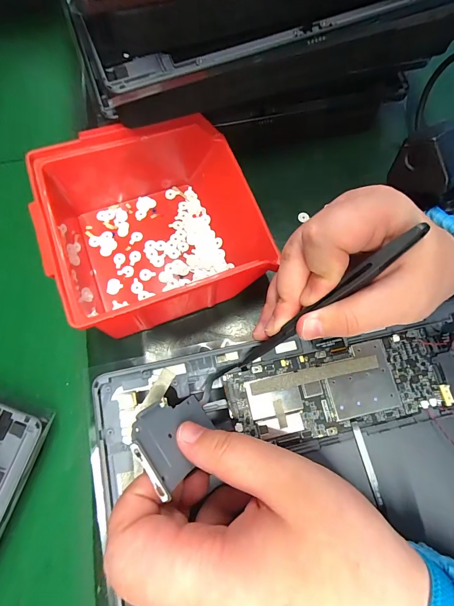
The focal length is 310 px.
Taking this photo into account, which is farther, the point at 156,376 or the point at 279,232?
the point at 279,232

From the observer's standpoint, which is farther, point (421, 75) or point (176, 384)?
point (421, 75)

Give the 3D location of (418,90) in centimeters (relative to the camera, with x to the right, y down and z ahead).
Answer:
(15.9, -17.6, 25.8)

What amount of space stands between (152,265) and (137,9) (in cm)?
14.7

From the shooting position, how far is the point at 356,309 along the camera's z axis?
14.7 cm

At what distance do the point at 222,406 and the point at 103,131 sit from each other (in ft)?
0.611

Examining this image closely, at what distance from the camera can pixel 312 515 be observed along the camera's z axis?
10.6 cm

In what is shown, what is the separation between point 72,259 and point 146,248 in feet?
0.185

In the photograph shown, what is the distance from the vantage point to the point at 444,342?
186 mm

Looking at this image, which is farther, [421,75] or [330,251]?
[421,75]

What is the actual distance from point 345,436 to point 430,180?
149 mm

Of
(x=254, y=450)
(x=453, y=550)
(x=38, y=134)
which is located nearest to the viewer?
(x=254, y=450)

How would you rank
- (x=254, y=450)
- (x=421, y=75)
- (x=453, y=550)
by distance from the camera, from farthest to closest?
(x=421, y=75), (x=453, y=550), (x=254, y=450)

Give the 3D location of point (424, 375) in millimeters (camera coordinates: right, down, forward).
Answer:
(114, 42, 181)

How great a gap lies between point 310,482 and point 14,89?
2.452ft

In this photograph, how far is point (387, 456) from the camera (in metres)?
0.171

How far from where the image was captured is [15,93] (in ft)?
1.827

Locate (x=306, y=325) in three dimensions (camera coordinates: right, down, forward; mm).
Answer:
(39, 11, 153)

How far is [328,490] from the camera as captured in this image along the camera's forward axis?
0.377 feet

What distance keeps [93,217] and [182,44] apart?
0.445 ft

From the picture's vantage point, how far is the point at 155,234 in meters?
0.248

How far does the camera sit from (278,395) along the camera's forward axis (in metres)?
0.175

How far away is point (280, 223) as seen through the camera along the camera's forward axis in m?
0.262
